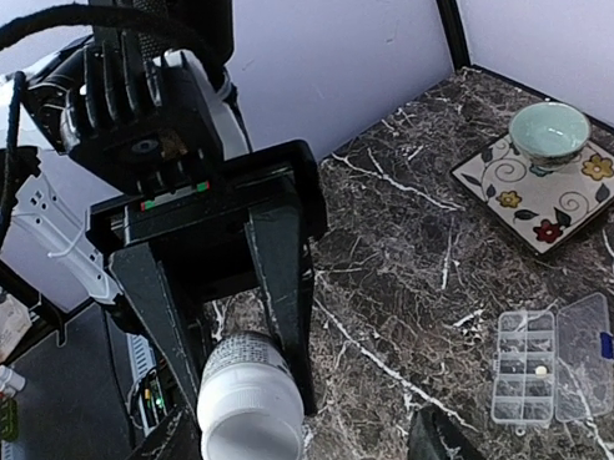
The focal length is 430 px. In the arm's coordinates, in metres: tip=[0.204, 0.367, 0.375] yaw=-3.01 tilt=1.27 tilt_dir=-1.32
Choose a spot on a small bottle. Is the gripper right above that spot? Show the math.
Small bottle: at (248, 399)
Going straight down, the gripper lands: below the picture
Offset right in the picture ≈ -0.016 m
Offset up in the picture ≈ 0.011 m
Picture right, in the arm's axes = (cos(yaw), sin(yaw)) = (cos(-3.01), sin(-3.01)) = (-0.991, -0.131)
Picture up, in the arm's axes = (-sin(yaw), cos(yaw)) = (0.131, -0.991)
Move = offset right · picture right + offset up · picture up = -0.016 · (-0.991, -0.131) + 0.011 · (0.131, -0.991) = (0.017, -0.009) m
New position = tip + move = (0.204, 0.367) + (0.017, -0.009) = (0.221, 0.358) m
Length of the move = √(0.017² + (-0.009)²) = 0.019 m
Lined up (within 0.02 m)? 0.019 < 0.02, so yes
